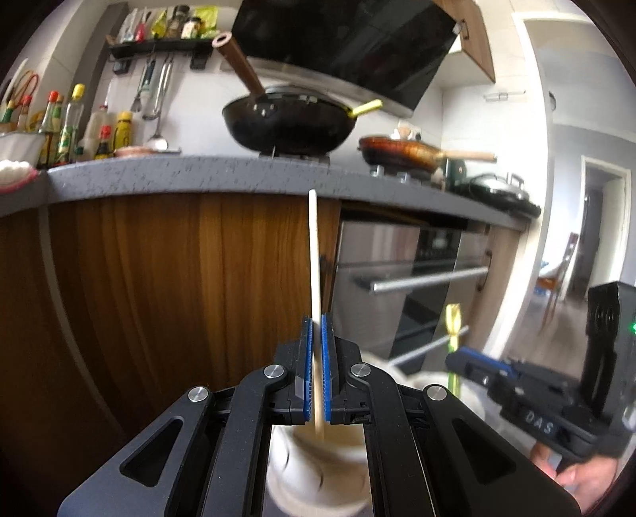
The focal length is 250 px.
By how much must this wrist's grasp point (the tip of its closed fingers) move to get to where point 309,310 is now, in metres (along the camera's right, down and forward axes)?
(-0.015, 0.047, 0.290)

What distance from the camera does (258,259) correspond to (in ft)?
1.149

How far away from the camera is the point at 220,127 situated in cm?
72.1

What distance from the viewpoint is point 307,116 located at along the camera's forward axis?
1.518 feet

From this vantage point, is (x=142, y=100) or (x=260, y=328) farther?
(x=142, y=100)

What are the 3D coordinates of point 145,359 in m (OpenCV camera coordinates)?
(-0.285, 0.159, 0.306)

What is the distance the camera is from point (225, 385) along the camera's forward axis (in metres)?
0.391

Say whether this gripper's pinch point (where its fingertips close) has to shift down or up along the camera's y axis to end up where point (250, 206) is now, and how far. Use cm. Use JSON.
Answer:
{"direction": "up", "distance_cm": 11.2}

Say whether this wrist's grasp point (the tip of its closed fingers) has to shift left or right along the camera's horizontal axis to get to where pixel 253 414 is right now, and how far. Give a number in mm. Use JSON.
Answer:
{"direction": "left", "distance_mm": 18}

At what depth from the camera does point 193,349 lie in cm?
34.3

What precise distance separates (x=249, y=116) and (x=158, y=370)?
0.534 meters

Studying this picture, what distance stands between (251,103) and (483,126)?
47.92 inches

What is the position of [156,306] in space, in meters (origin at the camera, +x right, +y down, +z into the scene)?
(-0.235, 0.064, 0.296)

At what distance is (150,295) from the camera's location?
288mm

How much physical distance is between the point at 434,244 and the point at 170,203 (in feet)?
1.756

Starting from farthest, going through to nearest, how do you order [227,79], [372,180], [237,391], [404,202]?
1. [227,79]
2. [404,202]
3. [372,180]
4. [237,391]

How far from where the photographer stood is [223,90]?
67.1 centimetres

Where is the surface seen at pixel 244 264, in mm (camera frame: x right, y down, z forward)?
(-107, 2, 342)

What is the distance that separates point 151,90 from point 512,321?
1789 mm

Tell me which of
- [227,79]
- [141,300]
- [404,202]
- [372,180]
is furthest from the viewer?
[227,79]

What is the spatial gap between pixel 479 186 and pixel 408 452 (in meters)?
0.992

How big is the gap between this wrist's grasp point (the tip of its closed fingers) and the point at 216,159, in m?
0.235

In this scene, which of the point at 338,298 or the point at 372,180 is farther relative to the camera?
the point at 338,298

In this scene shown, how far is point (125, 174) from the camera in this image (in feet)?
0.675

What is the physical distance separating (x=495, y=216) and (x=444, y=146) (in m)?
0.828

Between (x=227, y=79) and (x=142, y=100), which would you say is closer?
(x=142, y=100)

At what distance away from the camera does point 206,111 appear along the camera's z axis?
0.675 m
